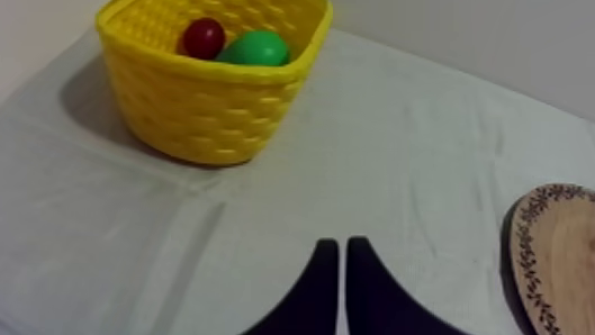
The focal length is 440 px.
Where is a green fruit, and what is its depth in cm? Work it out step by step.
Pixel: (258, 48)
Edges: (228, 46), (287, 49)
Apparent size = sqrt((287 - 228)^2 + (49 - 46)^2) = 59 px
True size: about 6.0 cm
Depth = focal length * true size / apparent size = 440 * 6.0 / 59 = 44.7 cm
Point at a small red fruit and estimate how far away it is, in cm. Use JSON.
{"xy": [205, 34], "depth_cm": 44.4}
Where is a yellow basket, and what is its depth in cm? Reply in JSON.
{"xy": [203, 107], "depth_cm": 30.4}
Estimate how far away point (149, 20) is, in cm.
39.3
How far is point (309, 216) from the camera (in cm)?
35.3
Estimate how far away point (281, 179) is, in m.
0.379
